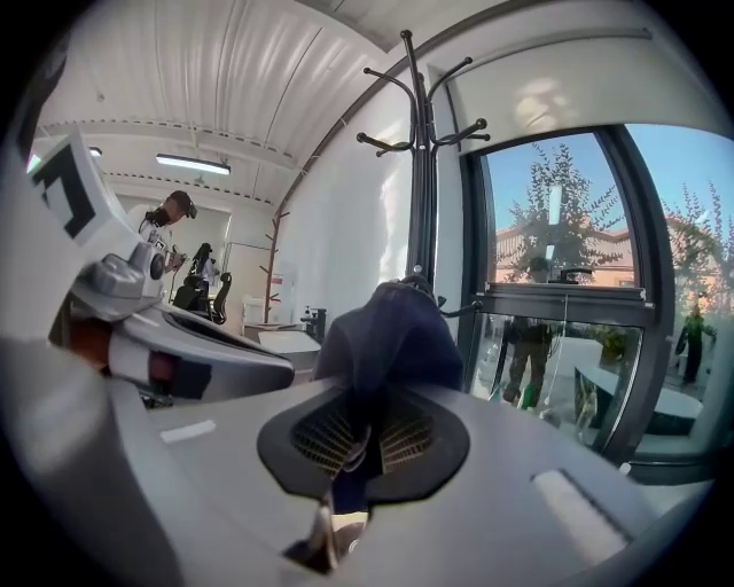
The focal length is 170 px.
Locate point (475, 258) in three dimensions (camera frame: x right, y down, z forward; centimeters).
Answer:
(43.6, -13.0, 64.5)

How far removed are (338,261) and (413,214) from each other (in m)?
0.751

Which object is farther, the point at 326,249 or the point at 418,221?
the point at 326,249

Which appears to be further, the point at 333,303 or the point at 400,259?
the point at 333,303

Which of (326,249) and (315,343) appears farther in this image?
(326,249)

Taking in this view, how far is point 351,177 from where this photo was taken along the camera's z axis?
1.017m

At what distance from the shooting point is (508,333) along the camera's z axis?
2.072 feet

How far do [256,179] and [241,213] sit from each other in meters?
0.829

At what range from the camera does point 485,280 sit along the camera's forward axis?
0.621 m

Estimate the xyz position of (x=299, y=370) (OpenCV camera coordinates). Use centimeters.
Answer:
(-24.5, 28.5, 55.4)

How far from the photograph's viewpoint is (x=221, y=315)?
211.6 cm

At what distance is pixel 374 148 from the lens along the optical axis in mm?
861

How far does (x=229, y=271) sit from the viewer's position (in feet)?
8.598

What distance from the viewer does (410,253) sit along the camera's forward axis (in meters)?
0.281

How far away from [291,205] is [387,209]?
2.278 meters

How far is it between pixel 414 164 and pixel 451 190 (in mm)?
408

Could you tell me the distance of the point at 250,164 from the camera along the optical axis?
6.557 feet

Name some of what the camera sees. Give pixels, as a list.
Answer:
- blue fabric (390, 334)
